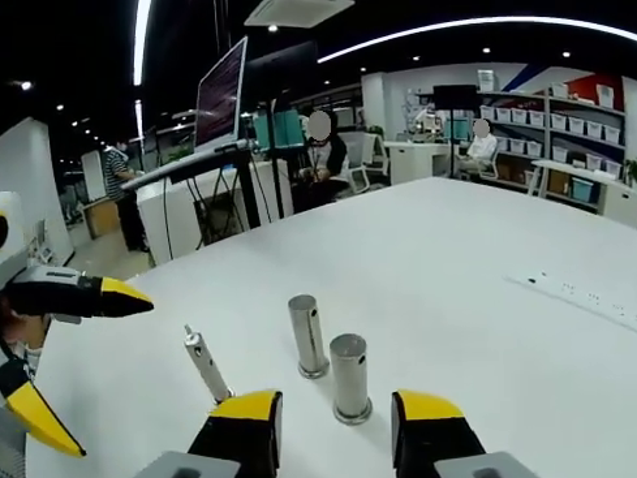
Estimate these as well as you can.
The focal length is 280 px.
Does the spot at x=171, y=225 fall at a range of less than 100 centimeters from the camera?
No
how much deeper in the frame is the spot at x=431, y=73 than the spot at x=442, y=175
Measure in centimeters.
128.1
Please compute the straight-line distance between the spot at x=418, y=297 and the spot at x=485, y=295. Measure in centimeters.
8.0
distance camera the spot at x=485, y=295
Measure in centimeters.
26.2
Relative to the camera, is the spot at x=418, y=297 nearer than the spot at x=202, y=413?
No
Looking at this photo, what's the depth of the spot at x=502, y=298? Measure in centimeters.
24.9
